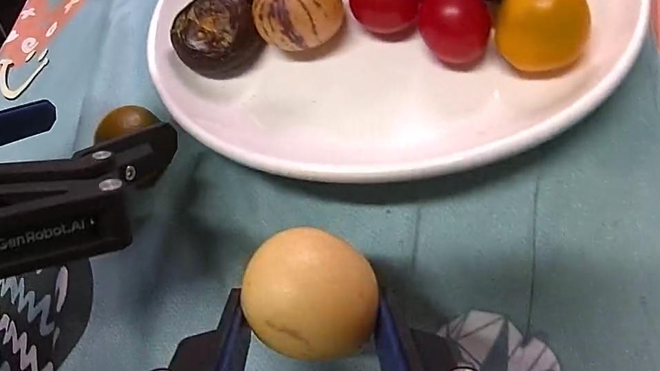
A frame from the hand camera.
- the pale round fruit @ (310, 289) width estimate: 1.4 inches
